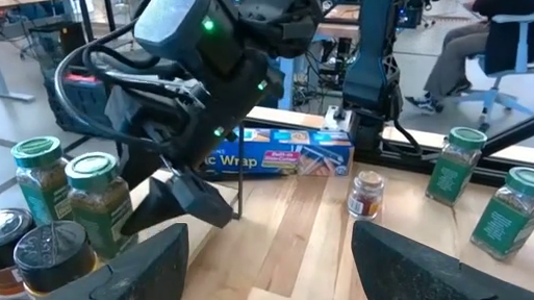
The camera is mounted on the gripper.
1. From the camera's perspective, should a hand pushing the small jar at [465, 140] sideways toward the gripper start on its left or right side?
right
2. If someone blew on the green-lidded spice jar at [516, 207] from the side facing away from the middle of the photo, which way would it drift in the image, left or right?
left
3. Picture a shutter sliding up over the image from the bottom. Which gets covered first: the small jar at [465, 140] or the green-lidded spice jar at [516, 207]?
the green-lidded spice jar
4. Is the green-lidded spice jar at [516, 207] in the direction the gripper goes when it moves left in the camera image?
no
